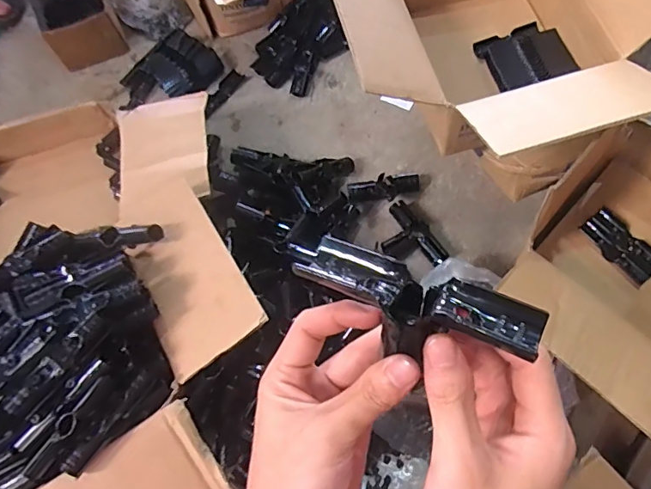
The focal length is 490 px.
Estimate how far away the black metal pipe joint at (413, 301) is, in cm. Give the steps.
Edge pixels: (293, 272), (538, 352)
Physical size ≈ 13.4 cm
Size in the image = √((538 - 293)² + (352 - 272)²) = 258 px
Distance from the camera = focal length × physical size / size in the image = 490 × 13.4 / 258 = 25.4 cm
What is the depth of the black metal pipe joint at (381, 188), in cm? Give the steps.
Edge pixels: (342, 191), (421, 183)
Physical size ≈ 14.2 cm
Size in the image = √((421 - 342)² + (191 - 183)²) = 79 px
Distance from the camera = focal length × physical size / size in the image = 490 × 14.2 / 79 = 88.1 cm
